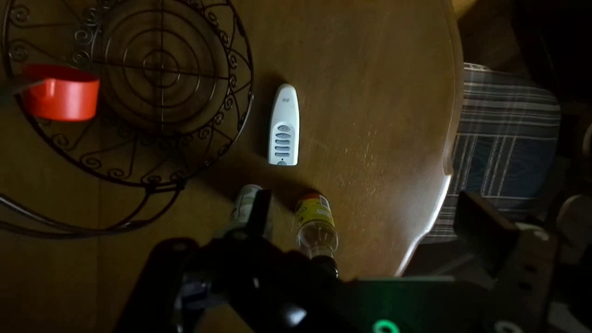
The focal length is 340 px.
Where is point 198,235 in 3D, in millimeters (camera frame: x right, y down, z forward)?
(-184, 124, 625)

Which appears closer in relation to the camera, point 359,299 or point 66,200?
point 359,299

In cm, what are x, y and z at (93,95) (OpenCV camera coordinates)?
(-17.6, -6.2, 29.2)

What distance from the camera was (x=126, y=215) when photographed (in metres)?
0.602

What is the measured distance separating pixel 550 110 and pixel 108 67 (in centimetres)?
99.9

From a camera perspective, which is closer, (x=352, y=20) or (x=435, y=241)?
(x=352, y=20)

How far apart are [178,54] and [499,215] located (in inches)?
19.56

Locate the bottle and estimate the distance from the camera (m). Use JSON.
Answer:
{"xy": [316, 215], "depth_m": 0.518}

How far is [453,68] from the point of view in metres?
0.539

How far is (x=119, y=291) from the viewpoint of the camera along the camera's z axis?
656 mm

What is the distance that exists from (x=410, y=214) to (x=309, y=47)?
0.346m

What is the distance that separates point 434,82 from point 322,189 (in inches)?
10.07

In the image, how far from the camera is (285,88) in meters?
0.524

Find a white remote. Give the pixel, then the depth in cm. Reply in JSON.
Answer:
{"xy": [285, 127], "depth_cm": 53.9}

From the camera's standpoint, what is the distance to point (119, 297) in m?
0.660

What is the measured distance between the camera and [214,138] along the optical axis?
1.801 ft

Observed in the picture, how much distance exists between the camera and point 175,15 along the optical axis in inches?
19.47

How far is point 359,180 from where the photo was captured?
599 millimetres

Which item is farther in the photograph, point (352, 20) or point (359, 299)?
point (352, 20)
